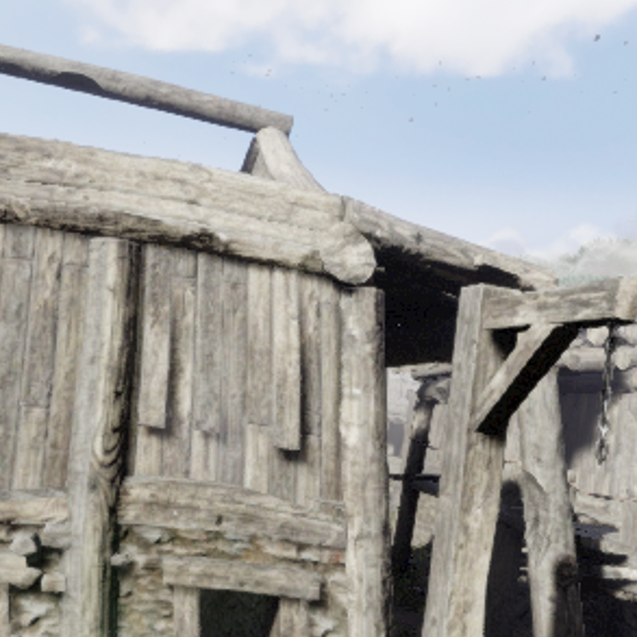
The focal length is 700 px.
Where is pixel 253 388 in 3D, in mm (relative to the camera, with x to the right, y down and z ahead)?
(-607, 639, 6307)

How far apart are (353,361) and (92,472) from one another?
2529mm

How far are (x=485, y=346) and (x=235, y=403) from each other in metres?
2.61

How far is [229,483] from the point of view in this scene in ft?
19.8

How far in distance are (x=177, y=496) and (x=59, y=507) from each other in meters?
0.96

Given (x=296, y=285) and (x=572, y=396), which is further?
(x=572, y=396)

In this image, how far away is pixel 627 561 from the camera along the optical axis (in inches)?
359

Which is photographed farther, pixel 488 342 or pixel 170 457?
pixel 170 457

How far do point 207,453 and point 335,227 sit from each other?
242 centimetres

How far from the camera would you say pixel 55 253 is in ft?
19.5

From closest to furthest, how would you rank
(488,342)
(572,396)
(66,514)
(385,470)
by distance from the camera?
(488,342)
(66,514)
(385,470)
(572,396)

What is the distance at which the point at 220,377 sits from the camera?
245 inches

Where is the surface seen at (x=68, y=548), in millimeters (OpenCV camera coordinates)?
(-2043, 1879, 5537)

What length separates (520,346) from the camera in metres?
4.01

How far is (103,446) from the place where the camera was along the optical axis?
570 cm

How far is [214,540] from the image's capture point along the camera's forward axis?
598cm

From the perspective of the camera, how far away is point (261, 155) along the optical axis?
10574 millimetres

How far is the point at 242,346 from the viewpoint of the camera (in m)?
6.35

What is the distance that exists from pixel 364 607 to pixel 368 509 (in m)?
0.85

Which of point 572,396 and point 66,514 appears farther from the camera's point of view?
point 572,396

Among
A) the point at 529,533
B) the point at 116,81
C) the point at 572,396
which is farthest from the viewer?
the point at 572,396

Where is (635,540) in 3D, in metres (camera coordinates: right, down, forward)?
(4.10, 2.89, 9.29)

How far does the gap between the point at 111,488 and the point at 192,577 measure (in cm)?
101
